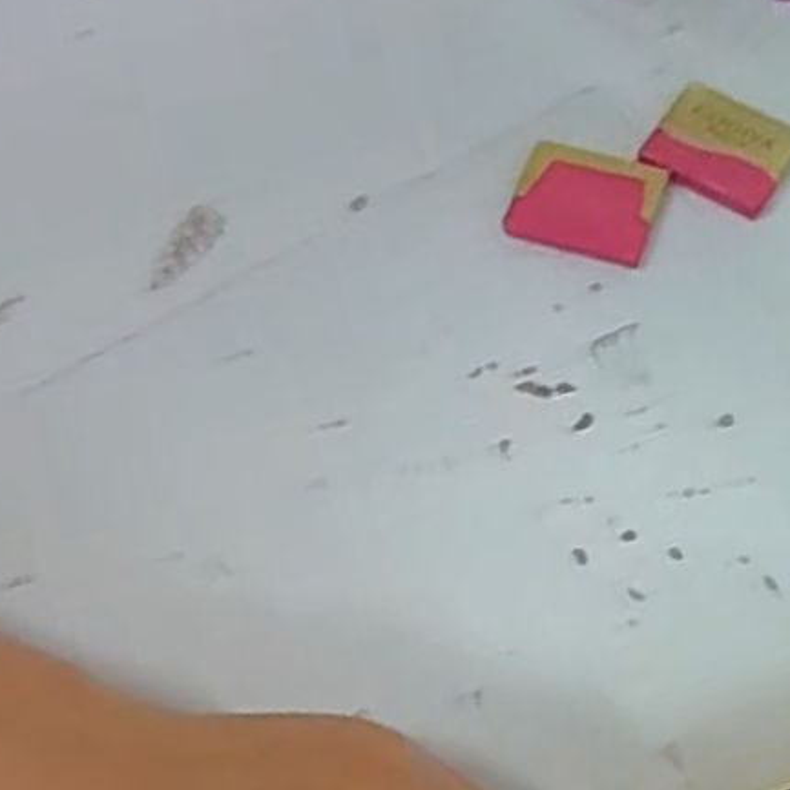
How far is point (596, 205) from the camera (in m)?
0.333
